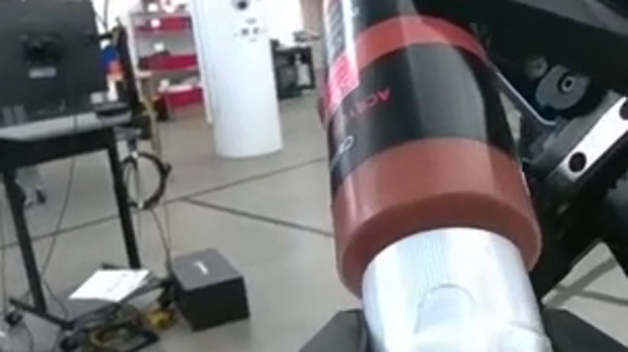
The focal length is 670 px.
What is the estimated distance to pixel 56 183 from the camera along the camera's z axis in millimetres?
5568

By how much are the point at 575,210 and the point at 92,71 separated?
3.148 m

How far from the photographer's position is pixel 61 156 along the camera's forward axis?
2.947 metres

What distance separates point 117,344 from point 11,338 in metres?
0.498

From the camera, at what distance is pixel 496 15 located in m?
0.132

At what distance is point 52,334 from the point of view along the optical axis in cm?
323.5

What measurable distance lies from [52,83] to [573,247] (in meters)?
3.053

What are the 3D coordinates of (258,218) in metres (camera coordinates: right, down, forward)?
(-0.380, 0.309, 4.862)

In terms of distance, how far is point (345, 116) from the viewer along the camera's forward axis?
13.0 centimetres

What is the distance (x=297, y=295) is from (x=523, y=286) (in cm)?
342.9

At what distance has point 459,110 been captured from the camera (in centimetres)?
12.0

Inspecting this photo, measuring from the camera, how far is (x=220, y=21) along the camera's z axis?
6015 millimetres

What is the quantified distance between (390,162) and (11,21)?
3071 millimetres

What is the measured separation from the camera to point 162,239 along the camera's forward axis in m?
4.377

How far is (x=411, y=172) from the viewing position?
110mm

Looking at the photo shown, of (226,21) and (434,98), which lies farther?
(226,21)

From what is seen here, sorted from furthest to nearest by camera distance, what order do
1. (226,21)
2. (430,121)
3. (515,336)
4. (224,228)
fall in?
(226,21), (224,228), (430,121), (515,336)

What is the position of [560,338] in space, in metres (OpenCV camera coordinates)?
(0.035, 0.023, 0.090)

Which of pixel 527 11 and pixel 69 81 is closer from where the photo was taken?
pixel 527 11

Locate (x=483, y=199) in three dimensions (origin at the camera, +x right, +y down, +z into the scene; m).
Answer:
(0.028, 0.004, 0.106)

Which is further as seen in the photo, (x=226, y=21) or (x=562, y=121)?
(x=226, y=21)

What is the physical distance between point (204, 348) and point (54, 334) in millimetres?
742

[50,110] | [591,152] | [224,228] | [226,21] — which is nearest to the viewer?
[591,152]
